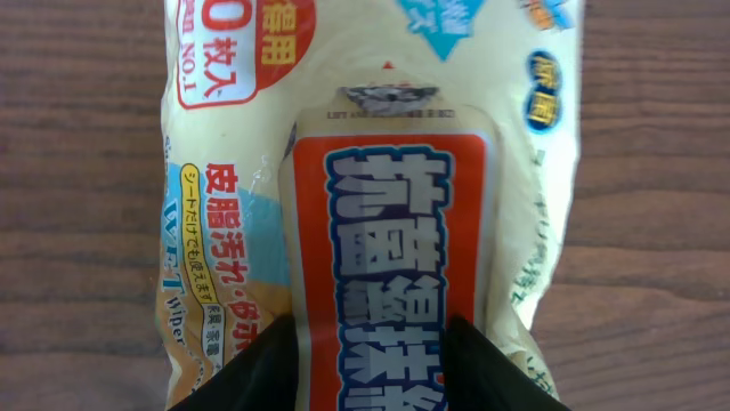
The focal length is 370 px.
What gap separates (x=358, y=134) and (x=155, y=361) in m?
0.09

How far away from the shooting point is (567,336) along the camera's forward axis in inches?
5.34

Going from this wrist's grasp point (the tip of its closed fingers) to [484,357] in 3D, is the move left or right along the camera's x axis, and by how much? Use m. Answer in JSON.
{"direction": "right", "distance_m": 0.023}

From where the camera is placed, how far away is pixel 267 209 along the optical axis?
8.2 cm

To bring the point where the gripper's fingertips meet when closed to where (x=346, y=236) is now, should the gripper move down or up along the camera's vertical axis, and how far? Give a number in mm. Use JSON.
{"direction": "up", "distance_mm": 27}

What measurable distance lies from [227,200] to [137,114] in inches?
2.48

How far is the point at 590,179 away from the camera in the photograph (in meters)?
0.14

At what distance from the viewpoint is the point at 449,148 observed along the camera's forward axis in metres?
0.08

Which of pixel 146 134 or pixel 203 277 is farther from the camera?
pixel 146 134

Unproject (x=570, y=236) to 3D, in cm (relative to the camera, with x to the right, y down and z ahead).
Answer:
(7.7, 1.2, 14.1)

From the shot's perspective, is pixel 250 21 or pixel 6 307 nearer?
pixel 250 21

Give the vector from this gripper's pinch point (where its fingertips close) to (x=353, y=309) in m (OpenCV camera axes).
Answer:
(-0.002, -0.011, -0.013)

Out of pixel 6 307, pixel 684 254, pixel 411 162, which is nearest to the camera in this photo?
pixel 411 162

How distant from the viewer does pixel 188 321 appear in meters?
0.09

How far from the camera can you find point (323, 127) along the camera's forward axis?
80 millimetres

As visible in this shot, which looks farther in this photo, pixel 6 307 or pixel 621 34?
pixel 621 34

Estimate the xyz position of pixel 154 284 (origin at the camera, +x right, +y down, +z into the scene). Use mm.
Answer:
(-66, 24, 114)

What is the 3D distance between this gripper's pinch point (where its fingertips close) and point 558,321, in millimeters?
82

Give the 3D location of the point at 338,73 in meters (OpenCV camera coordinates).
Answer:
(-0.007, -0.030, 0.084)

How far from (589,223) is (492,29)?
0.09 metres

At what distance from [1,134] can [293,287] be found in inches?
4.19

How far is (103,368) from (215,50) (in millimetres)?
97

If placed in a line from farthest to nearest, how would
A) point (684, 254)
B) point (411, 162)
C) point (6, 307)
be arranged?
1. point (684, 254)
2. point (6, 307)
3. point (411, 162)

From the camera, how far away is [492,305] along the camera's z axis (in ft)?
0.28

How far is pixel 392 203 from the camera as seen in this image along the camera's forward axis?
80mm

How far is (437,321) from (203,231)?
57 mm

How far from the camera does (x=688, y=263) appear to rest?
149 mm
